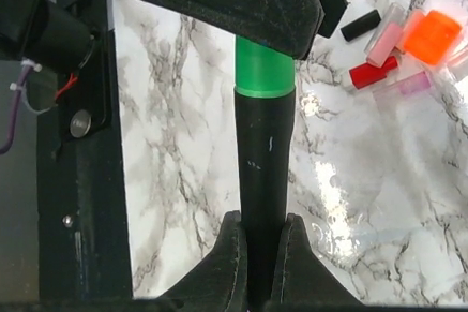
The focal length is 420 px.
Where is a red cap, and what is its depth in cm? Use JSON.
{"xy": [365, 75], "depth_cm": 30.1}
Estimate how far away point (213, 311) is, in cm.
7.0
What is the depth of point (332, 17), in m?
0.12
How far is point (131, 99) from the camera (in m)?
0.42
